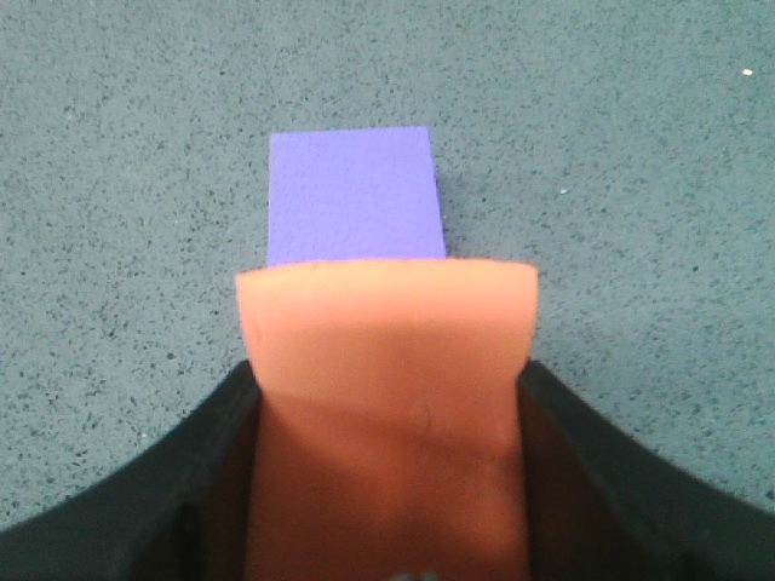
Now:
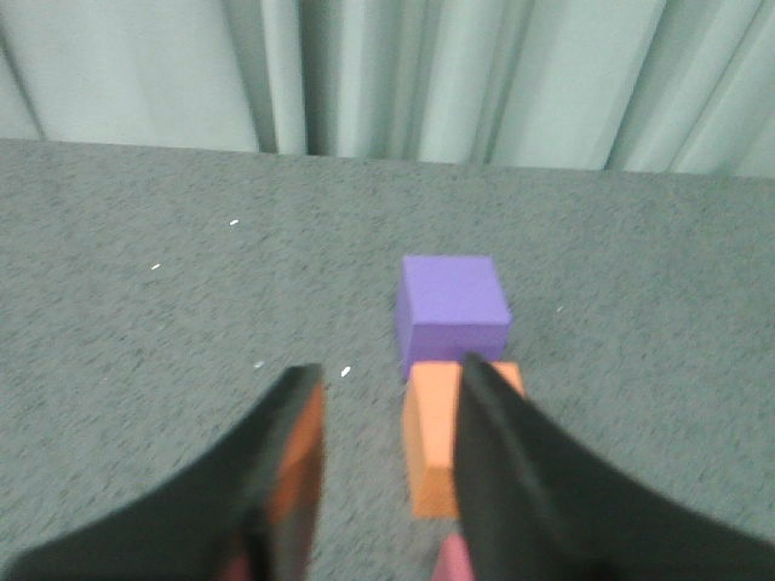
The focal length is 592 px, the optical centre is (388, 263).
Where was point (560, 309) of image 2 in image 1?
[563, 191]
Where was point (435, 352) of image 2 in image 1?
hidden
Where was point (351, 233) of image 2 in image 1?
[242, 78]
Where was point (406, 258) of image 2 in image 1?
[275, 138]
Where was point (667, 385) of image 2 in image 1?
[729, 320]
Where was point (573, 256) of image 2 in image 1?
[596, 93]
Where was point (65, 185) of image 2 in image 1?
out of view
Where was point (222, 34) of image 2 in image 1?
out of view
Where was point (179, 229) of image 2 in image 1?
out of view
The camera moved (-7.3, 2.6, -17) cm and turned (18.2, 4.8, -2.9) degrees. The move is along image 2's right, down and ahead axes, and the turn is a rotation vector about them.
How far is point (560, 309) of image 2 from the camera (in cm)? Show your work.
Match in image 1: (563, 191)
Lens distortion: small
Without the rotation = (563, 191) rotated by (-18.2, -4.8, 2.9) degrees = (511, 388)
Shift in y = 388 − 309 = 79 px
Pixels from centre = 388 − 263 = 125 px
Depth = (focal length × move down − pixels from centre × move ahead) ÷ shift = (592 × 2.6 − 125 × (-17)) ÷ 79 = (1539.2 − (-2125)) ÷ 79 = 3664.2 ÷ 79 = 46.4 cm
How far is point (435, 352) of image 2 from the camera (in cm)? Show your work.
Match in image 1: hidden, so can't triangulate
Estimated depth ≈ 37.5 cm
